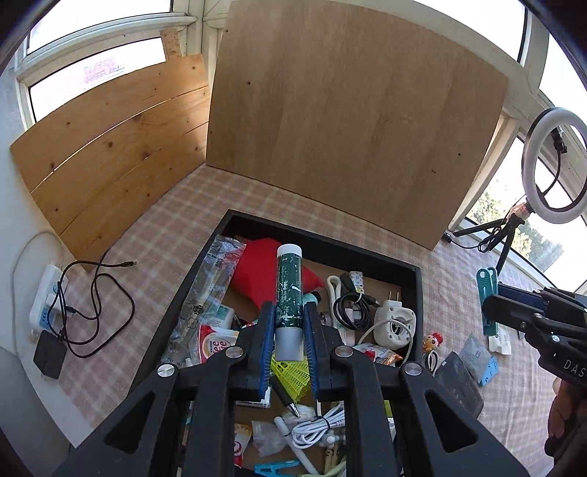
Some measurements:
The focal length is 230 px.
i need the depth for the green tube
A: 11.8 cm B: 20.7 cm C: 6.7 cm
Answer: A
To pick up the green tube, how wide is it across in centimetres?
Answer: 1.4 cm.
